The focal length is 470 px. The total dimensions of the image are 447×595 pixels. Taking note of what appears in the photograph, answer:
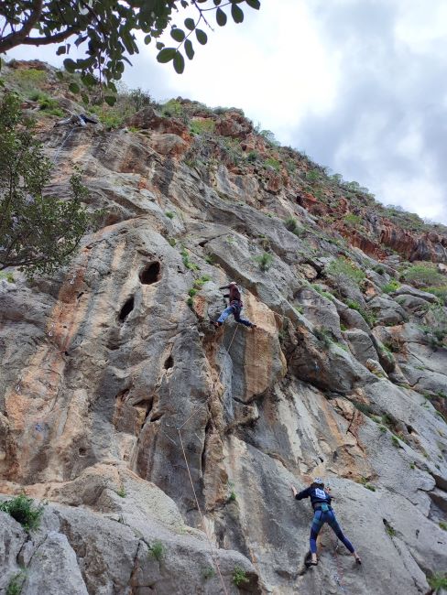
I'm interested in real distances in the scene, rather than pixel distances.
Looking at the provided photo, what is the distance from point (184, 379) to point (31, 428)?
12.8 feet

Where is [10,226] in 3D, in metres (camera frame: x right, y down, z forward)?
(-5.02, -1.67, 10.99)

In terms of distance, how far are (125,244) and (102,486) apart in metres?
9.11

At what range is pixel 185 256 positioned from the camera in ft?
58.1

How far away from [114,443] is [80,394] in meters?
1.54

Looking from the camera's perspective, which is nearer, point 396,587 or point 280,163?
point 396,587

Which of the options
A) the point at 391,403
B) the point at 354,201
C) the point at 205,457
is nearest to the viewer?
the point at 205,457

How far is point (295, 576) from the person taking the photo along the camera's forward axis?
10703mm

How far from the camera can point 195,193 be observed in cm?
2445

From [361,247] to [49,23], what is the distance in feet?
143

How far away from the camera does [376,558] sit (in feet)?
37.9

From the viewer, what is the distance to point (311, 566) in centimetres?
1097

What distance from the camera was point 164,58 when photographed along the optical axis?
4.59 metres

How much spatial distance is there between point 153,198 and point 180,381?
10.6 metres

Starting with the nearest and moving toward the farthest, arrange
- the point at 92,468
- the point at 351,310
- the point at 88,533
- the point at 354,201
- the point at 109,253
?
the point at 88,533 → the point at 92,468 → the point at 109,253 → the point at 351,310 → the point at 354,201

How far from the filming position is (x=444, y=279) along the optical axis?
4219 cm

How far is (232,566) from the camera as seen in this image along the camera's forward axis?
8273mm

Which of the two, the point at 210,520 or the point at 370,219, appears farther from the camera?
the point at 370,219

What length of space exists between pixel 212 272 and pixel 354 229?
32.8m

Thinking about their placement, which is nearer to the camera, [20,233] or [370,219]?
[20,233]

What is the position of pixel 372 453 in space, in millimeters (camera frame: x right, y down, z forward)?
(5056, 5305, 15852)

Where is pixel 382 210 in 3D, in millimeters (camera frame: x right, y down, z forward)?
(23349, -12852, 68562)

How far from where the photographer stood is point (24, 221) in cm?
1127
